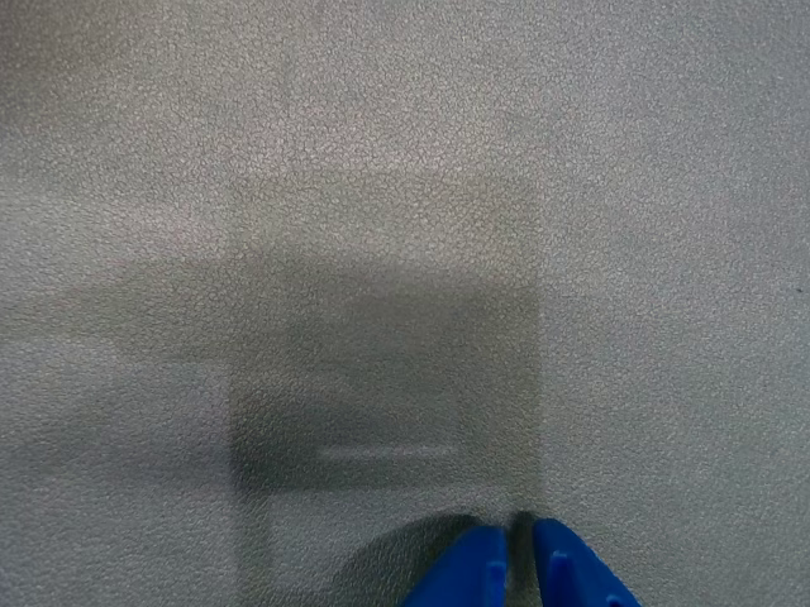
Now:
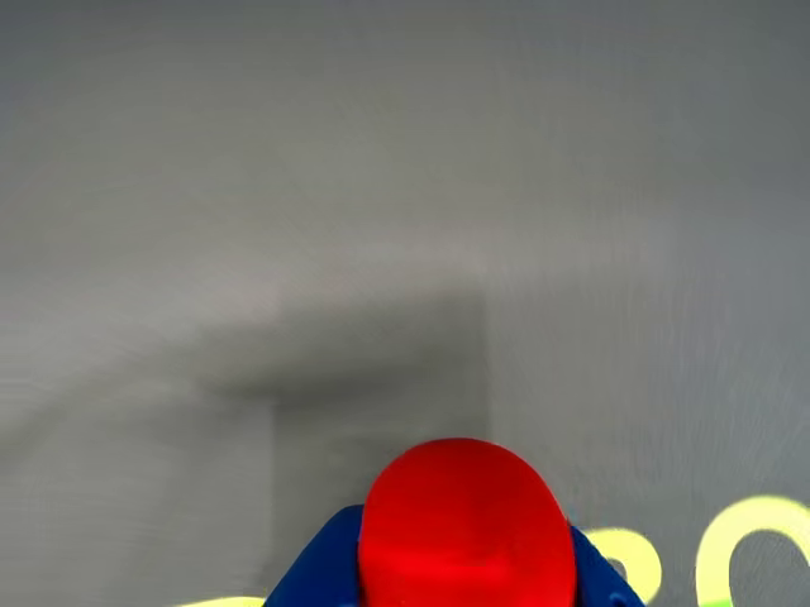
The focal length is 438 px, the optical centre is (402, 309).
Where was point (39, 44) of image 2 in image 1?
out of view
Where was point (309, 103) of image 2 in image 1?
out of view
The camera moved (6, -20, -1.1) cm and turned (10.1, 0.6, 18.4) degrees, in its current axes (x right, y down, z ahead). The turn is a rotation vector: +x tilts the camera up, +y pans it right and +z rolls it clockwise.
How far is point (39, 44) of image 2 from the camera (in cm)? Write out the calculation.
In image 1: out of view, so can't triangulate
Depth by eye ~ 12.6 cm
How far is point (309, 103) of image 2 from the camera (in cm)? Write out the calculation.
In image 1: out of view, so can't triangulate
Depth by eye ~ 12.6 cm
